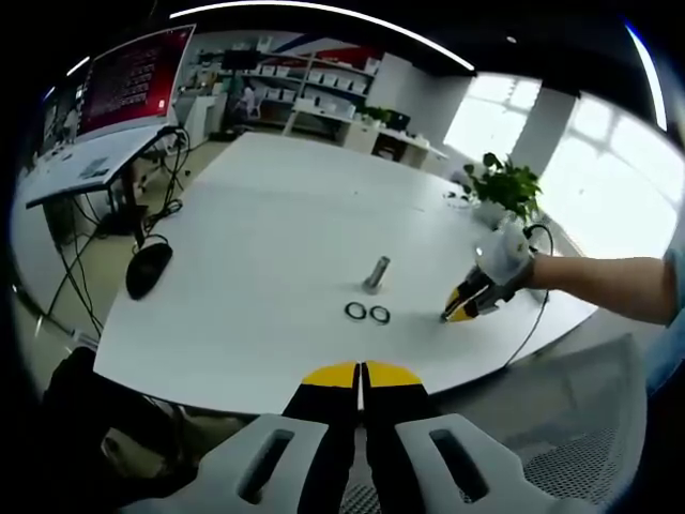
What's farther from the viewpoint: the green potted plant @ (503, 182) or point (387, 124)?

That would be point (387, 124).

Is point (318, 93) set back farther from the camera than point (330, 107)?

yes

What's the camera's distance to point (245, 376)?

That's 0.22 metres.

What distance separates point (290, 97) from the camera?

Roughly 3.99 metres from the viewpoint.

